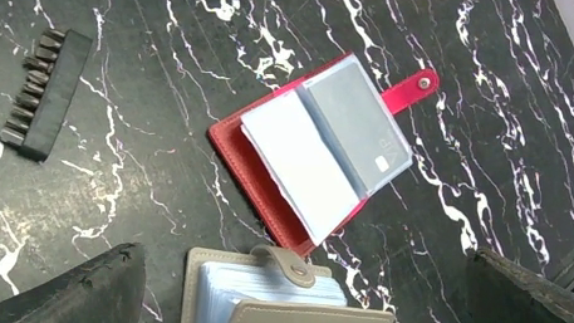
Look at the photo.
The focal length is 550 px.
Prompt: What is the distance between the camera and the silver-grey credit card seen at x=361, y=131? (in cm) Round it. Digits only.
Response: 40

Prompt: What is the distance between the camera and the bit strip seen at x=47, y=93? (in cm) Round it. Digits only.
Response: 29

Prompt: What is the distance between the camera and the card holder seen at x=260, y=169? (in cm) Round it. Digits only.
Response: 36

